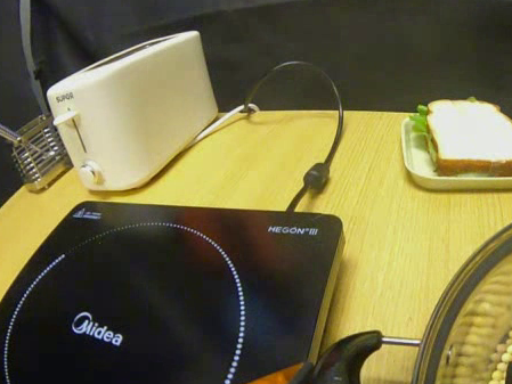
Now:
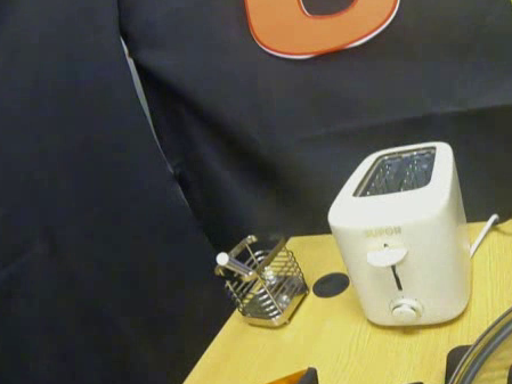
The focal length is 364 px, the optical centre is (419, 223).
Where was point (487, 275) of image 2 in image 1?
[201, 156]
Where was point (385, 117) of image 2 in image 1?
[185, 15]
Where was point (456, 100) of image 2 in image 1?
out of view
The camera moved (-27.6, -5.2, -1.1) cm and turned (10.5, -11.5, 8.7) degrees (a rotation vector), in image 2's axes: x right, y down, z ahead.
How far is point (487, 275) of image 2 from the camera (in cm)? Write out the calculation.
In image 1: (201, 156)
Lens distortion: too large to triangulate
Depth by eye ≈ 43.5 cm
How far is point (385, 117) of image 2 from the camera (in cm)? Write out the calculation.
In image 1: (185, 15)
Lens distortion: too large to triangulate
Depth by eye ≈ 54.0 cm
